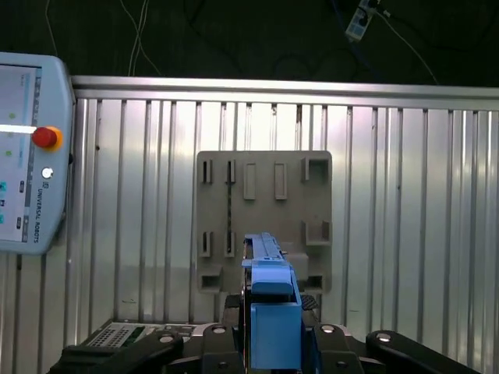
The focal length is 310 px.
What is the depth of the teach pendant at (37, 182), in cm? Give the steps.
Physical span: about 29.5 cm
Endpoints: (37, 55), (37, 254)
Span in the image = 254 - 55 = 199 px
Distance = focal length * physical span / span in the image = 310 * 29.5 / 199 = 46.0 cm
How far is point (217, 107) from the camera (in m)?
0.491
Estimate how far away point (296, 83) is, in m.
0.489
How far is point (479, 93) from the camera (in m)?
0.483
